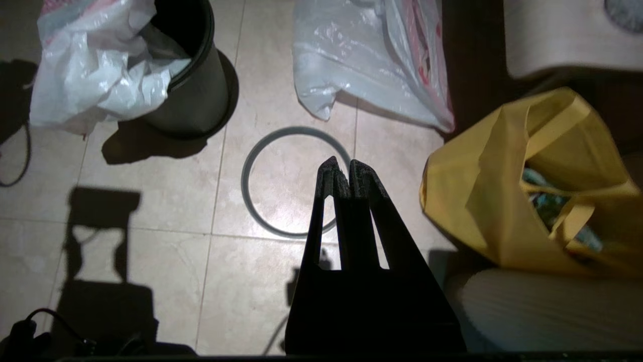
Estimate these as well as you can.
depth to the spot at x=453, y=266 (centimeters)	70.4
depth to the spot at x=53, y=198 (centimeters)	67.5
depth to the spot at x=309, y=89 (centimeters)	69.7
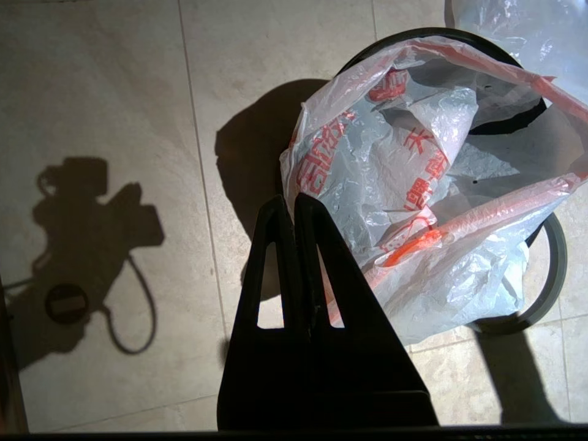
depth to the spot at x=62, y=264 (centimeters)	53.6
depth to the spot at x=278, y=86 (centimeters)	60.8
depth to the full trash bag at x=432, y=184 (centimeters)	33.9
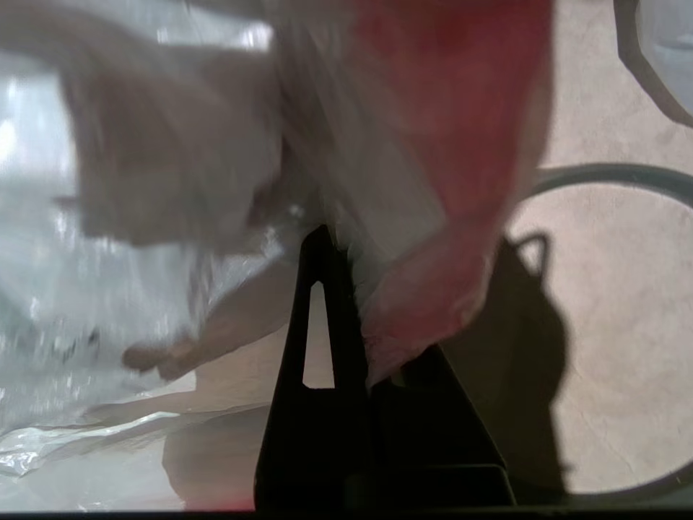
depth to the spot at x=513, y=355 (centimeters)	32.4
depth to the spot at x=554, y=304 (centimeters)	31.6
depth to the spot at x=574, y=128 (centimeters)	29.7
